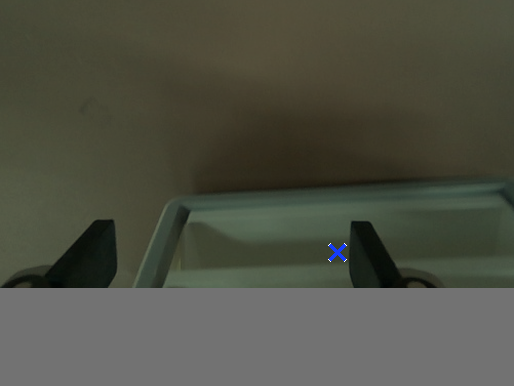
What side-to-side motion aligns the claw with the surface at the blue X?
Right 3.0 inches

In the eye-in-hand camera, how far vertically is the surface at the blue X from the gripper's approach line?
Down 3.2 inches

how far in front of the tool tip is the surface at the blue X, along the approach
6.1 inches

